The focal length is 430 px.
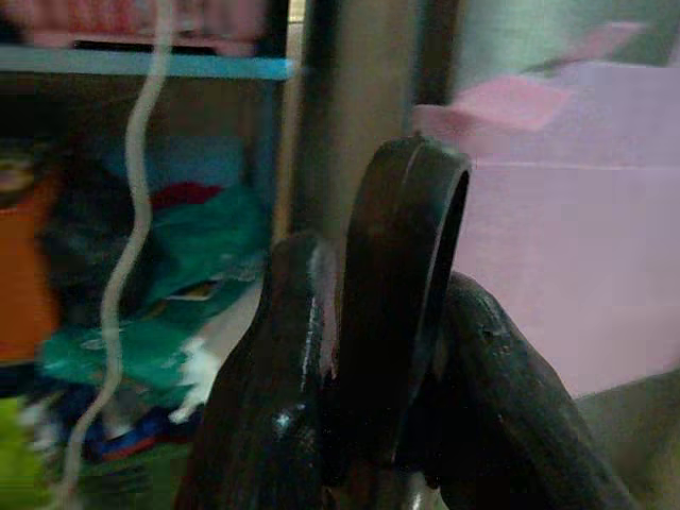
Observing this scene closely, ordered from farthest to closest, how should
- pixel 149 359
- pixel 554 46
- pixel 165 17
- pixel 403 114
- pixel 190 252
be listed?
pixel 190 252 > pixel 149 359 > pixel 165 17 > pixel 403 114 > pixel 554 46

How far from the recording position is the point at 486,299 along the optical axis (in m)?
0.070

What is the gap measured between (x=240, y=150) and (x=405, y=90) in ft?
1.838

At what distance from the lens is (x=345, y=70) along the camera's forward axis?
1.471 ft

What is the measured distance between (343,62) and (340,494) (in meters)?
0.453

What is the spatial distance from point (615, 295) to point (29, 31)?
2.044 feet

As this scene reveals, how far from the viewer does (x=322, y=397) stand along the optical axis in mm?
61

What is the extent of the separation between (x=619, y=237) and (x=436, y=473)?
1.366 ft

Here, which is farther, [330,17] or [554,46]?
[330,17]

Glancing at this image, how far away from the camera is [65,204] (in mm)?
506

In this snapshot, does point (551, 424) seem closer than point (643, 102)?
Yes

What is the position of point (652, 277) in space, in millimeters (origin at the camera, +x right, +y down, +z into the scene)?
(327, 28, 444)

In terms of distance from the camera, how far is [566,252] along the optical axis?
1.264ft

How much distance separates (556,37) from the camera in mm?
293

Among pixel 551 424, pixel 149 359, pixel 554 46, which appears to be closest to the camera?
pixel 551 424

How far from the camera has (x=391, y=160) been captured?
0.204ft

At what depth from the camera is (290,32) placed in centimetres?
45.7

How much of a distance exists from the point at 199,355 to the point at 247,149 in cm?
45.4

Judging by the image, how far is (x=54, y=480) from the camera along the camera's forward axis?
62.4cm

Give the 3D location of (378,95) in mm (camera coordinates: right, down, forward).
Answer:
(32, -141, 382)

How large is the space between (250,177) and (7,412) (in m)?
0.535

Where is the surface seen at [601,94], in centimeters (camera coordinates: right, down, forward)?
(19.8, -12.1, 32.2)
